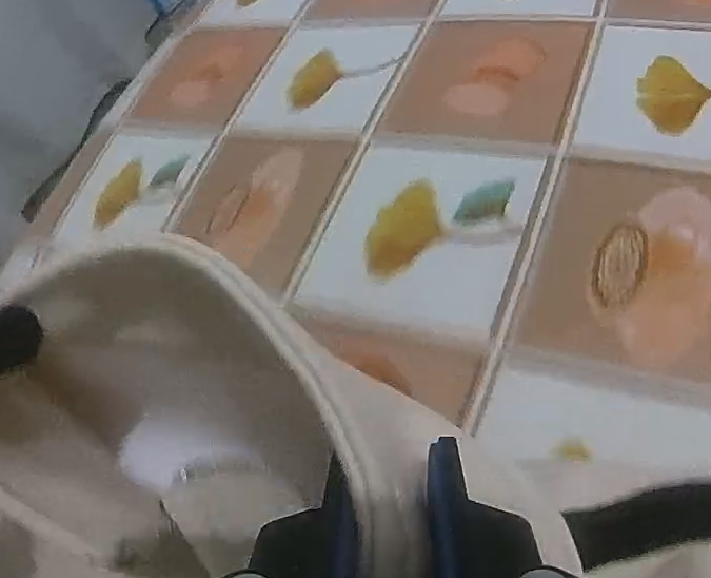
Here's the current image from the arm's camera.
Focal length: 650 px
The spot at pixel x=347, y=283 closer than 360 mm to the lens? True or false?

true

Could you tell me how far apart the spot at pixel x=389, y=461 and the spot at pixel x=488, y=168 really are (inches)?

7.8 in

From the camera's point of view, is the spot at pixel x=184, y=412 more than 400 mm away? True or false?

false

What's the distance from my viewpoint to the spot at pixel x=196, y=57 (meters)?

0.433 m

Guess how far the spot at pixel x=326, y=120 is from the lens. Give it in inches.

13.6 in

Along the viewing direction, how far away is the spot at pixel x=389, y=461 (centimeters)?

11.2 cm

